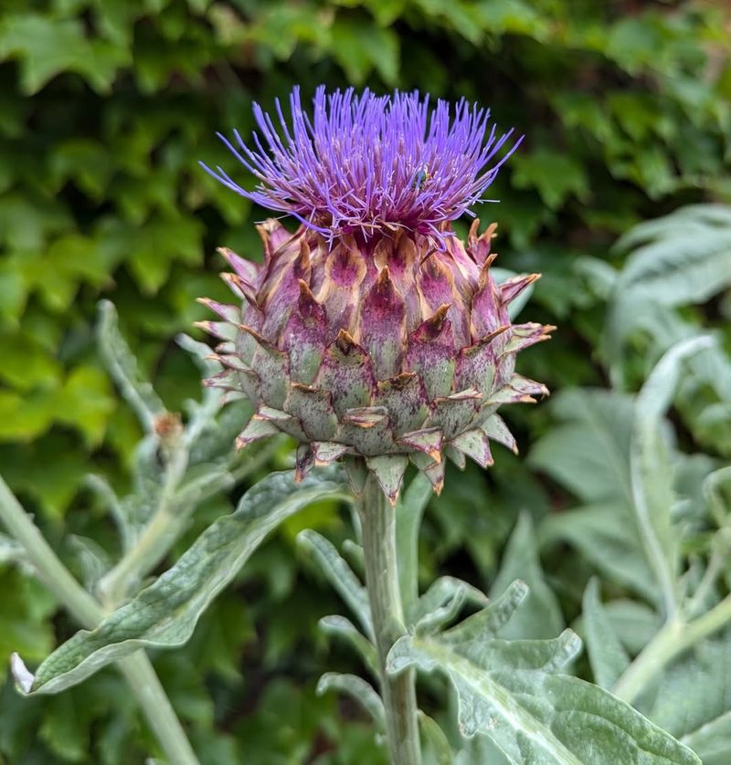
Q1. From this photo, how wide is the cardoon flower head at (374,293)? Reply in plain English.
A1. Probably around 0.076 meters.

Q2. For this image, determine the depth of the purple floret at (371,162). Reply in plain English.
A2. Maybe 0.303 meters.

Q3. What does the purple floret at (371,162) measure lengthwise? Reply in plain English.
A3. I make the purple floret at (371,162) about 0.071 meters.

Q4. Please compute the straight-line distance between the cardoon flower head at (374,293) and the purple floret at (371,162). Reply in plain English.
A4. My estimate is 0.031 meters.

